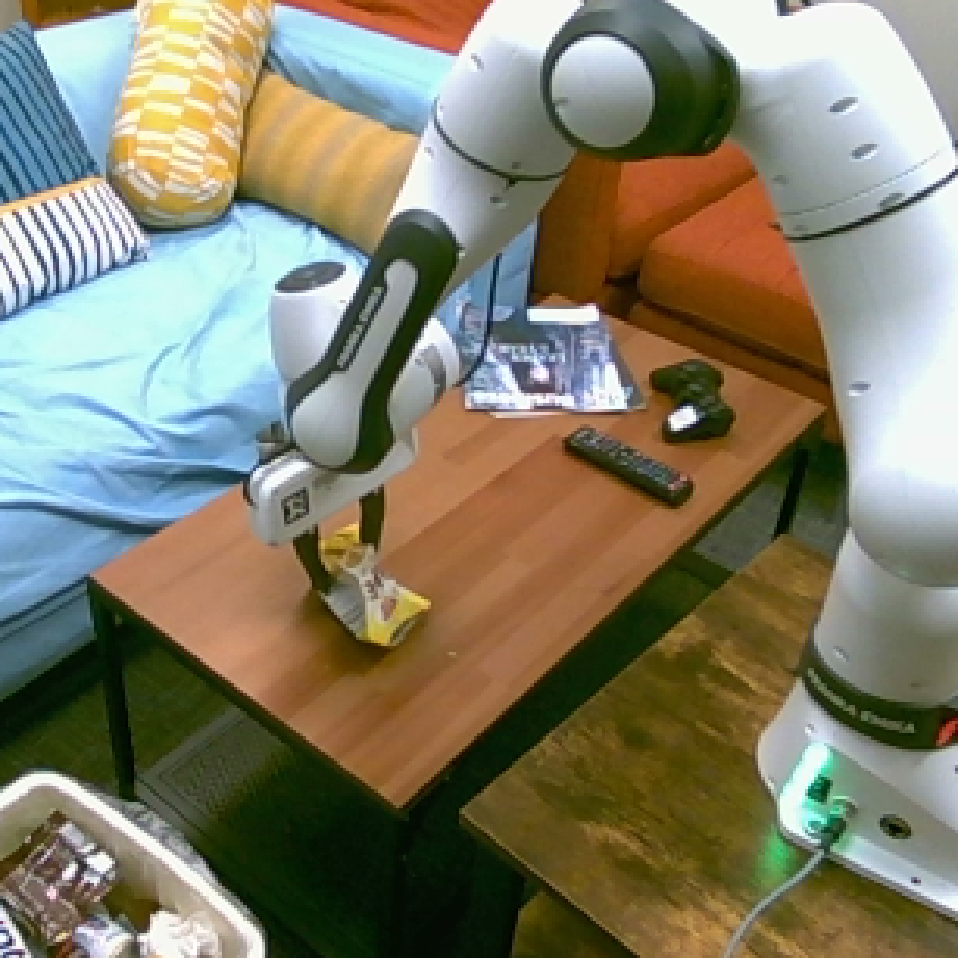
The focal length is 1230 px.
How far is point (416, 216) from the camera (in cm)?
91.3
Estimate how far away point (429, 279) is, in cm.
92.3
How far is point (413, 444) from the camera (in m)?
1.261
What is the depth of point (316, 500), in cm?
119.9
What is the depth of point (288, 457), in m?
1.173
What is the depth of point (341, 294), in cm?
108.5
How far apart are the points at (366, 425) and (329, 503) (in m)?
0.226
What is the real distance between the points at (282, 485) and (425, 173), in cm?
36.1
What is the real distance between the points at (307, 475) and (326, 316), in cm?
16.9
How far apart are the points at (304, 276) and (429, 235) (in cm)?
22.0
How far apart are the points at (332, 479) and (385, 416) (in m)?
0.220
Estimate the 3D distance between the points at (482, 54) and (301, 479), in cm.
45.8
